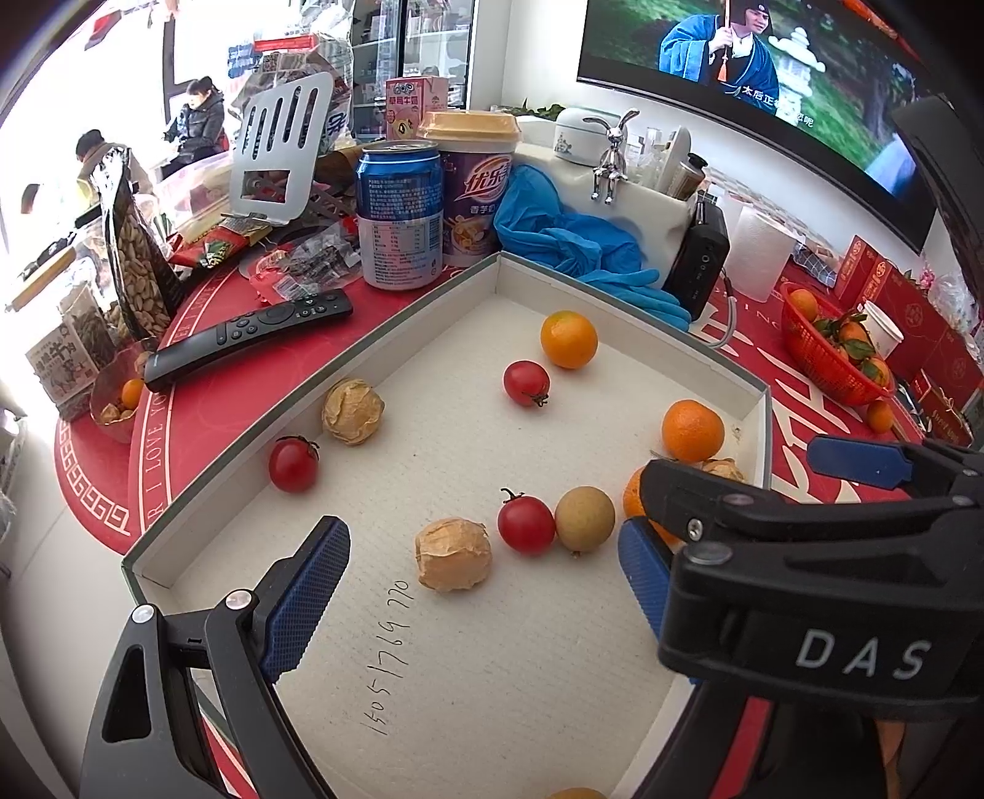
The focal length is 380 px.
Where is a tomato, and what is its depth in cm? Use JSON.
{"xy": [527, 528], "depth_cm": 14.1}
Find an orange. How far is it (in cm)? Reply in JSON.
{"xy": [692, 428], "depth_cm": 16.8}
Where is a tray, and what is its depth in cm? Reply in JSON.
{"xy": [527, 683], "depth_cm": 11.5}
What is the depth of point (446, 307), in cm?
22.7
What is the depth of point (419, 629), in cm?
12.6
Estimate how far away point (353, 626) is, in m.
0.12
